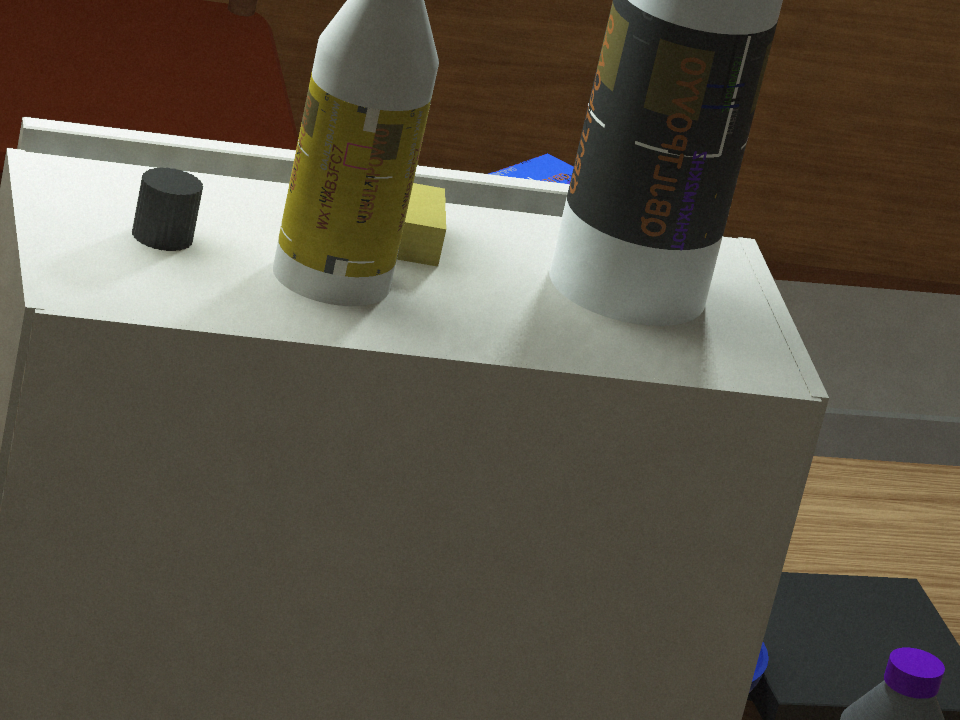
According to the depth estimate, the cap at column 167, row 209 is 1.88 meters from the camera.
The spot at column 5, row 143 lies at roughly 3.76 meters from the camera.
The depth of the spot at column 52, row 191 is 1.93 meters.
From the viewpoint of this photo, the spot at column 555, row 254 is 1.95 meters away.
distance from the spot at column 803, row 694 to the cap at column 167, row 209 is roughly 0.65 meters
